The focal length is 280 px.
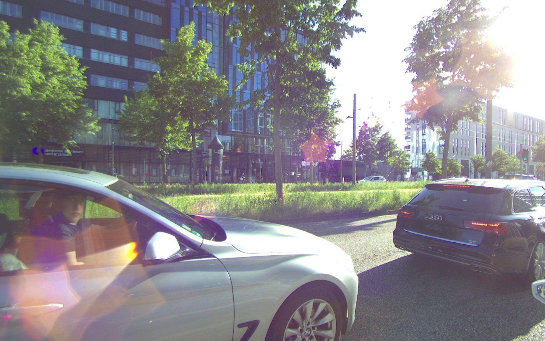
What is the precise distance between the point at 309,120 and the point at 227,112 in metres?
6.46

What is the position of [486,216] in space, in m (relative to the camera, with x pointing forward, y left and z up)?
(3.83, -2.90, -0.58)

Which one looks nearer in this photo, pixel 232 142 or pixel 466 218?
pixel 466 218

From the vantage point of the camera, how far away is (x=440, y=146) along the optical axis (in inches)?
579

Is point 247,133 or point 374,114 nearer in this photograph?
point 374,114

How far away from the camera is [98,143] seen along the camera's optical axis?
37.5 meters

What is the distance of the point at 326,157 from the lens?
3968cm

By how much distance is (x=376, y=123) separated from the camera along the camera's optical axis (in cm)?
4341

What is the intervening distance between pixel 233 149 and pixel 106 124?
24.4 meters

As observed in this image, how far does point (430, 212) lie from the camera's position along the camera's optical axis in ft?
13.8

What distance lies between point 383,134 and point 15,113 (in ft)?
103

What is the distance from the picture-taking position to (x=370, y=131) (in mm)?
43425

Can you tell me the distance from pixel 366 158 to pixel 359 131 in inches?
164

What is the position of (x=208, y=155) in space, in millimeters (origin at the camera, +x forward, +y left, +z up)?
(29440, 6934, 1687)

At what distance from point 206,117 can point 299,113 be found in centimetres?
726

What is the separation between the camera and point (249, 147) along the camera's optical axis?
49.2 m

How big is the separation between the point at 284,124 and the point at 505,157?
232ft

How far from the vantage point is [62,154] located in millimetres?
35599

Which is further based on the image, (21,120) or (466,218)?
(21,120)

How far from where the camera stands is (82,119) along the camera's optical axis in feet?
91.1

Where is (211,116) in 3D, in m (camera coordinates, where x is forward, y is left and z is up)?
(19.04, 4.28, 3.69)

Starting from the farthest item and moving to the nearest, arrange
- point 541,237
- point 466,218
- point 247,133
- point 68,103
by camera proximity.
point 247,133, point 68,103, point 541,237, point 466,218

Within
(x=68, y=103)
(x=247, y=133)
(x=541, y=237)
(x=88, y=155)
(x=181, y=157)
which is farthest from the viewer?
(x=247, y=133)
